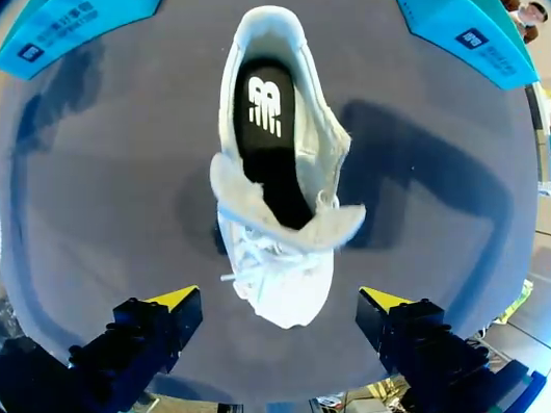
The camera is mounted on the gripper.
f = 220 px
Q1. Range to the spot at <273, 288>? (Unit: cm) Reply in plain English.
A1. Relative to the camera, the spot at <273, 288> sits at a depth of 17.9 centimeters.

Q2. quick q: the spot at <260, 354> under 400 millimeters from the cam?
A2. yes

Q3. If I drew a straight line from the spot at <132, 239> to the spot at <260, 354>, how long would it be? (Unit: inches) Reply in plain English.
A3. The estimated distance from the spot at <260, 354> to the spot at <132, 239> is 9.0 inches.

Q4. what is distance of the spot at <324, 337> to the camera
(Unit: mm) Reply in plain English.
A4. In camera coordinates, the spot at <324, 337> has a depth of 260 millimeters.

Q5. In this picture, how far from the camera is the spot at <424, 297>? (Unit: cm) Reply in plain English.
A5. The range from the camera to the spot at <424, 297> is 27.3 centimeters.

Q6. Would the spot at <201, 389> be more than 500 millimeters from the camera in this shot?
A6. no

